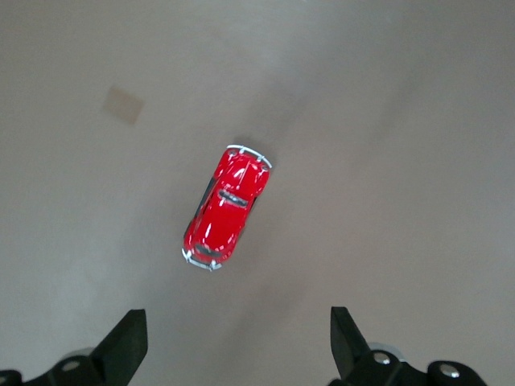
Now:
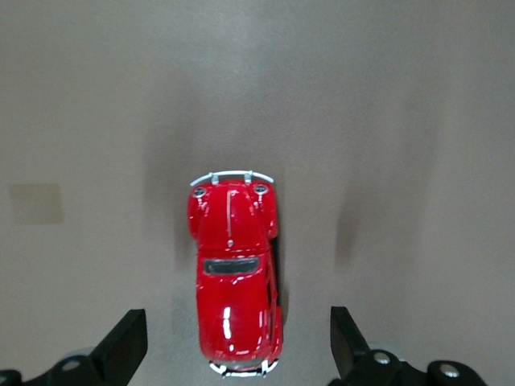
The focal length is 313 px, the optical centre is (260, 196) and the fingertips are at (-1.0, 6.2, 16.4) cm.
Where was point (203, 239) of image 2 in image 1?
[224, 179]
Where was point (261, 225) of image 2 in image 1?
[255, 187]
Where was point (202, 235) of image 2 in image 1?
[224, 177]
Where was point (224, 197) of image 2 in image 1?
[245, 164]
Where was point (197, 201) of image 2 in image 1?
[228, 157]
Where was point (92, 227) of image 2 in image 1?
[151, 138]
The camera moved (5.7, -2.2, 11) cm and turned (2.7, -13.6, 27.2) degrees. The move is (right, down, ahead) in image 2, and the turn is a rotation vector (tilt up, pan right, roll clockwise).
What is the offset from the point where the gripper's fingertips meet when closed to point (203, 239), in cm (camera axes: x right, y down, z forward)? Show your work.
Same point in image 1: (224, 179)
Lens distortion: small
Without the rotation = (224, 179) rotated by (-2.7, 13.6, -27.2) degrees = (296, 194)
Parallax in x = 296 - 203 = 93 px
Pixels from centre = 296 - 260 = 36 px
Depth = (focal length * move right - pixels from centre * move ahead) / parallax = (313 * 5.7 - 36 * 11) / 93 = (1784.1 - 396) / 93 = 1388.1 / 93 = 14.9 cm
Right of the camera = (x - centre x) * depth / focal length = (203 - 260) * 14.9 / 313 = -2.7 cm
Down from the camera = (y - centre y) * depth / focal length = (239 - 196) * 14.9 / 313 = 2.0 cm
From the fingertips = (right, down, depth) - fingertips = (-2.7, 2.0, 14.9) - (-1.0, 6.2, 16.4) = (-1.7, -4.2, -1.5) cm
Between the fingers? no
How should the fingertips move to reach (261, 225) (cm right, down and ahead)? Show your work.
Same point in image 1: (255, 187)
Lens distortion: small
Without the rotation = (255, 187) rotated by (-2.7, 13.6, -27.2) degrees = (327, 187)
Parallax in x = 327 - 261 = 66 px
Pixels from centre = 327 - 260 = 67 px
Depth = (focal length * move right - pixels from centre * move ahead) / parallax = (313 * 5.7 - 67 * 11) / 66 = (1784.1 - 737) / 66 = 1047.1 / 66 = 15.9 cm
Right of the camera = (x - centre x) * depth / focal length = (261 - 260) * 15.9 / 313 = 0.1 cm
Down from the camera = (y - centre y) * depth / focal length = (225 - 196) * 15.9 / 313 = 1.5 cm
From the fingertips = (right, down, depth) - fingertips = (0.1, 1.5, 15.9) - (-1.0, 6.2, 16.4) = (1.1, -4.7, -0.5) cm
Between the fingers? no
